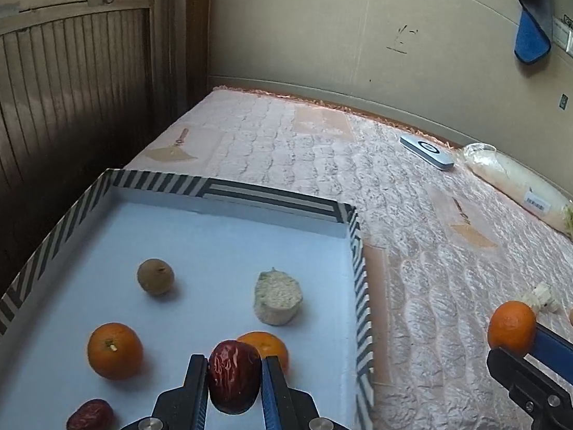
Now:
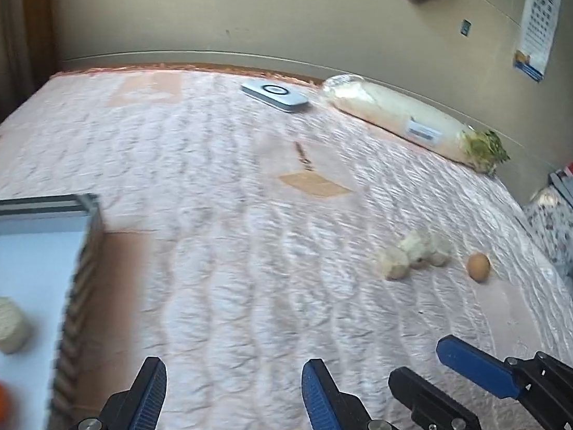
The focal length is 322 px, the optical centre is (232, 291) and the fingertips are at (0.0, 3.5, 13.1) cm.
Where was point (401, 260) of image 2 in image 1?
[536, 302]
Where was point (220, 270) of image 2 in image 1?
[433, 288]
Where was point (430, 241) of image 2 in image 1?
[551, 291]
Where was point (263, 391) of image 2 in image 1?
[471, 379]
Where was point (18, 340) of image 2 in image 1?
[291, 314]
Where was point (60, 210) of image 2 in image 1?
[314, 211]
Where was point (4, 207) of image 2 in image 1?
[256, 193]
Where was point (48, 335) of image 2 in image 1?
[317, 315]
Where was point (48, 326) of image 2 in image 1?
[316, 308]
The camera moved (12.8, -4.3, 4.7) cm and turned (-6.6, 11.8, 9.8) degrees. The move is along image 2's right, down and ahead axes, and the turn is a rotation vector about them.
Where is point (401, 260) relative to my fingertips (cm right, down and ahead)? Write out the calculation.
Same point in image 1: (536, 302)
Lens distortion: too large to triangulate
Depth by eye ~ 23.6 cm
Right of the camera ~ 13.8 cm
Down from the camera ~ -2.5 cm
Offset = (right, down, depth) - fingertips = (13.8, -2.5, 23.6) - (0.0, 3.5, 13.1) = (13.8, -6.0, 10.5) cm
Is that point where the fingertips would close? no
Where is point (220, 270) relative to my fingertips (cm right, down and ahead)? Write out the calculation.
Same point in image 1: (433, 288)
Lens distortion: too large to triangulate
Depth by eye ~ 22.4 cm
Right of the camera = (x - centre x) * depth / focal length = (220 - 232) * 22.4 / 322 = -0.8 cm
Down from the camera = (y - centre y) * depth / focal length = (270 - 291) * 22.4 / 322 = -1.5 cm
Offset = (right, down, depth) - fingertips = (-0.8, -1.5, 22.4) - (0.0, 3.5, 13.1) = (-0.8, -5.0, 9.3) cm
Is that point where the fingertips would close? no
